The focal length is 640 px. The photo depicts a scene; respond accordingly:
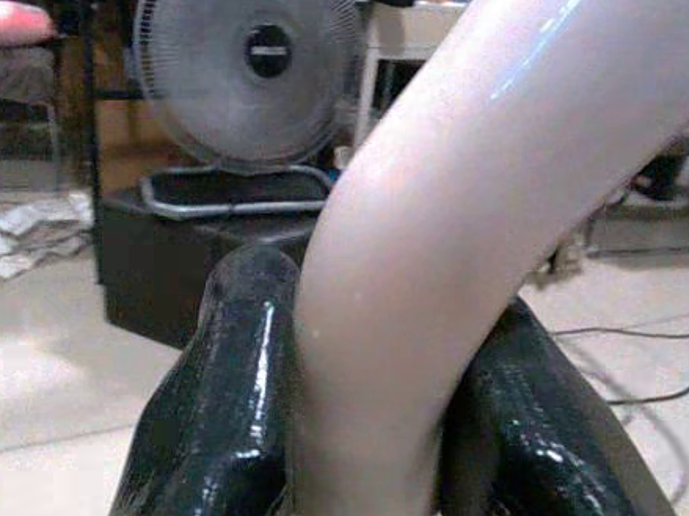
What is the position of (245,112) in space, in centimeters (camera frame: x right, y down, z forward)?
(-17.4, -25.4, 108.9)

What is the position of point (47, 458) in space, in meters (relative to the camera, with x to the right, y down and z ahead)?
(-0.473, 0.320, 0.989)

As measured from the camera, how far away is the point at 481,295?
6.4cm

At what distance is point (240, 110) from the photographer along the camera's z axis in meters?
1.09

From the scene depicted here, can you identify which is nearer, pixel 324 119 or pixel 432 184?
pixel 432 184

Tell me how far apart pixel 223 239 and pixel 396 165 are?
41.32 inches

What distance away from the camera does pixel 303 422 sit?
74mm

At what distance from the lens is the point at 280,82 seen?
1.09 metres

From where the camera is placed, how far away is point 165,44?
1.00 meters

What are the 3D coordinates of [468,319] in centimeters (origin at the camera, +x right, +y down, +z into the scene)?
(1.2, 0.6, 6.5)

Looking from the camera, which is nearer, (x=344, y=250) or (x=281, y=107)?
(x=344, y=250)

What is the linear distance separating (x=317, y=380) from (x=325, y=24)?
111.8 cm

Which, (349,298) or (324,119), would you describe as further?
(324,119)

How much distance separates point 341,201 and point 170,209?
1089 millimetres

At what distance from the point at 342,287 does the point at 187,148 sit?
1075mm

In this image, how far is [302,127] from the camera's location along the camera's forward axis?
1146mm

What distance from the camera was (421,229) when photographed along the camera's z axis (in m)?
0.06

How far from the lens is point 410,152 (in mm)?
64

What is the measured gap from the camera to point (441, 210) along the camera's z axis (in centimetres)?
6.3

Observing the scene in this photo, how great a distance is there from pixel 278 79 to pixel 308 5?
0.14 metres
